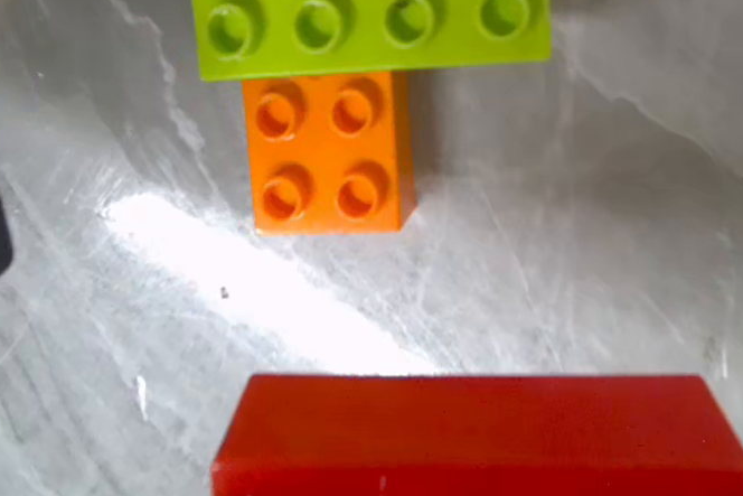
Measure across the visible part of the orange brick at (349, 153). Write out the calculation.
Real size ≈ 3.4 cm
Edges: (249, 162), (411, 149)
Size in pixels = √((411 − 249)² + (162 − 149)²) = 163 px
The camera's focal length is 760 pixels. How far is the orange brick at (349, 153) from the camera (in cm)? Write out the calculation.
Distance from the camera = focal length × real size ÷ size in pixels = 760 × 3.4 ÷ 163 = 15.9 cm
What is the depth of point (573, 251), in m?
0.17
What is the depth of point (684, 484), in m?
0.09
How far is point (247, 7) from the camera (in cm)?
13.5
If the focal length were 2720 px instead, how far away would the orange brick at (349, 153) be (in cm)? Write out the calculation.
Distance from the camera = focal length × real size ÷ size in pixels = 2720 × 3.4 ÷ 163 = 56.7 cm
